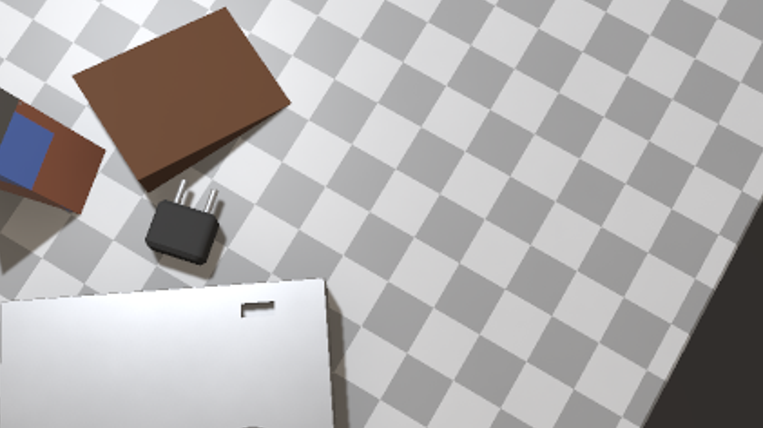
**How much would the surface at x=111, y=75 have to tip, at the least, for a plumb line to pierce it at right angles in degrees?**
16 deg.

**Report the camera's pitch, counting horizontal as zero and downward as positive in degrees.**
76 deg.

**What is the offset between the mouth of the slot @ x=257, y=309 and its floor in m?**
0.006 metres.

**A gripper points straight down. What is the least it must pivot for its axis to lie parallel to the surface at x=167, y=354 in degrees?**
90 deg.

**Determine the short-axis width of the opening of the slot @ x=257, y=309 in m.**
0.008 metres.

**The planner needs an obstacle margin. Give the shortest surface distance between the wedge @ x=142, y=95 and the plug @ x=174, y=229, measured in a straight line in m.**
0.007 metres.

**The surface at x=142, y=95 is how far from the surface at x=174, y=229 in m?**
0.085 metres.

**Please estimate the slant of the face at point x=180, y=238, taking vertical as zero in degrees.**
89 deg.

